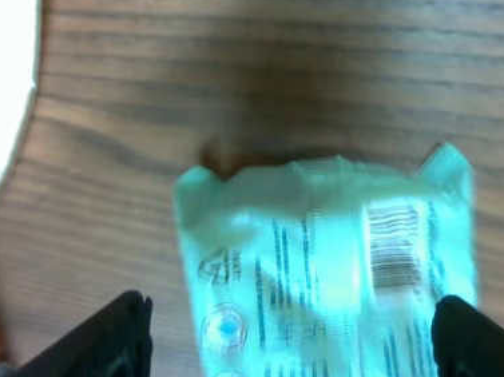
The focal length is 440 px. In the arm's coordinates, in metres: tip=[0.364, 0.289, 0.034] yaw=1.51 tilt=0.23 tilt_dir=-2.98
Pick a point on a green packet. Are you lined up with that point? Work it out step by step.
Green packet: at (328, 252)
Where the gripper would land: (305, 275)
Offset right in the picture ≈ 0.006 m
Offset up in the picture ≈ 0.006 m
Picture right, in the arm's axes = (cos(yaw), sin(yaw)) = (cos(1.51), sin(1.51)) = (0.061, 0.998)
Picture up, in the arm's axes = (-sin(yaw), cos(yaw)) = (-0.998, 0.061)
Move = offset right · picture right + offset up · picture up = 0.006 · (0.061, 0.998) + 0.006 · (-0.998, 0.061) = (-0.006, 0.006) m
Target = tip + move = (0.364, 0.289) + (-0.006, 0.006) = (0.358, 0.295) m
Distance to move = √((-0.006)² + 0.006²) = 0.008 m
Lined up (within 0.02 m)? 0.008 < 0.02, so yes
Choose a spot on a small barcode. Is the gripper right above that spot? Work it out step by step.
Small barcode: at (393, 227)
Where the gripper would land: (305, 275)
Offset right in the picture ≈ 0.022 m
Offset up in the picture ≈ 0.011 m
Picture right, in the arm's axes = (cos(yaw), sin(yaw)) = (cos(1.51), sin(1.51)) = (0.061, 0.998)
Picture up, in the arm's axes = (-sin(yaw), cos(yaw)) = (-0.998, 0.061)
Move = offset right · picture right + offset up · picture up = 0.022 · (0.061, 0.998) + 0.011 · (-0.998, 0.061) = (-0.010, 0.023) m
Target = tip + move = (0.364, 0.289) + (-0.010, 0.023) = (0.354, 0.312) m
Distance to move = √((-0.010)² + 0.023²) = 0.025 m
Lined up (within 0.02 m)? 0.025 ≥ 0.02, so no
